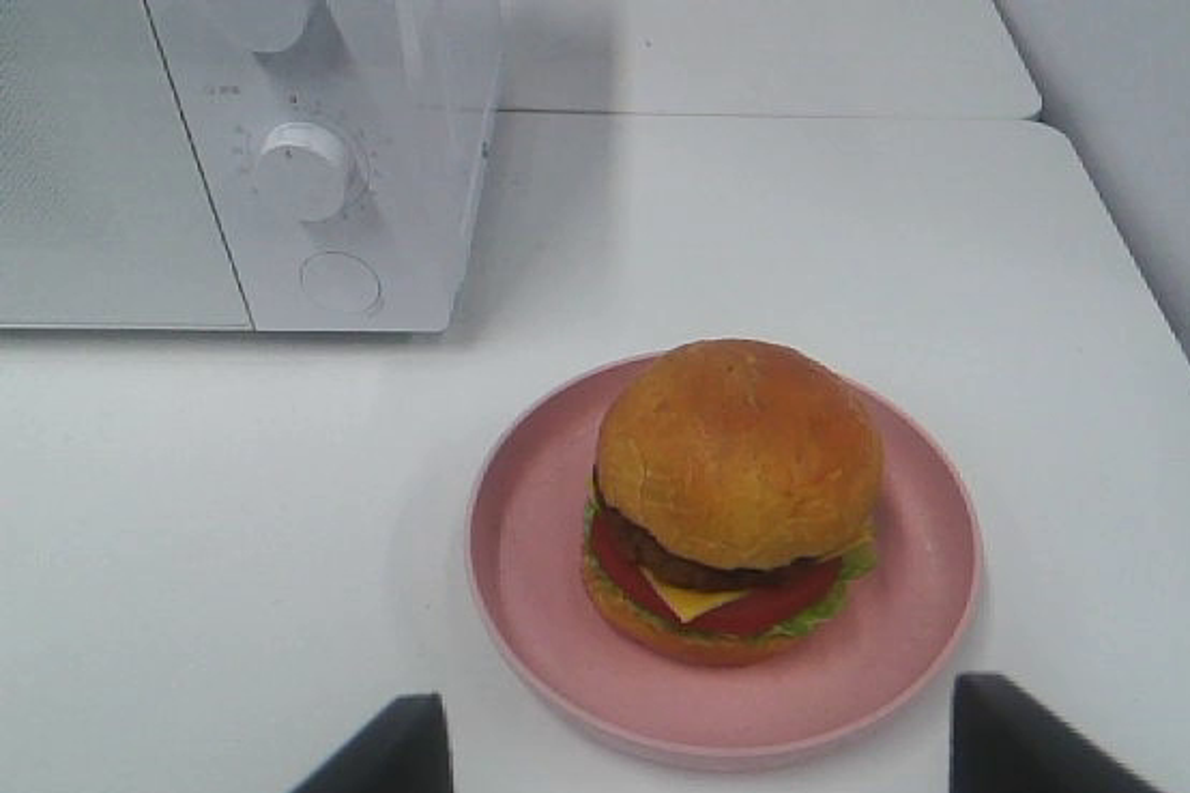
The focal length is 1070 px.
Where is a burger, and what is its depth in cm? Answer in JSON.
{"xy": [727, 536], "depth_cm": 35.9}
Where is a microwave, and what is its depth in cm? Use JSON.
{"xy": [222, 162], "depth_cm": 45.3}
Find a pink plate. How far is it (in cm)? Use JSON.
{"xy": [780, 710], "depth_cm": 39.6}
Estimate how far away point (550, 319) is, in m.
0.56
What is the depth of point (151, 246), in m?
0.48
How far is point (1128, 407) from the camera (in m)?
0.53
